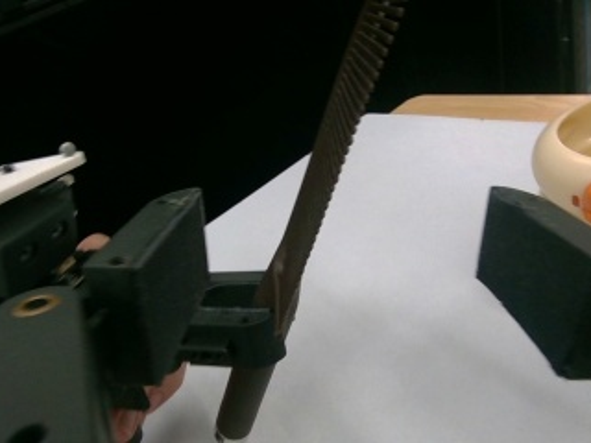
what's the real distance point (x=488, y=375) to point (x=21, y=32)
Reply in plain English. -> The distance is about 108.8 cm.
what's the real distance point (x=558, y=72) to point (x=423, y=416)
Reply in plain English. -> The distance is about 153.5 cm.
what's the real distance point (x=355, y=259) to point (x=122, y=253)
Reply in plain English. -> The distance is about 29.3 cm.
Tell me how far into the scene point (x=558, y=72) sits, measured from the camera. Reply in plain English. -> Depth: 133.9 cm.
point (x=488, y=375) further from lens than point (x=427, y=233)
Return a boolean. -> false
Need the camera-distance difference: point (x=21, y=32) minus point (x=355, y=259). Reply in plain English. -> Around 53.9 cm, I think.
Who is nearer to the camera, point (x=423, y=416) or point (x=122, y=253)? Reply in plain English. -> It looks like point (x=122, y=253) is nearer.
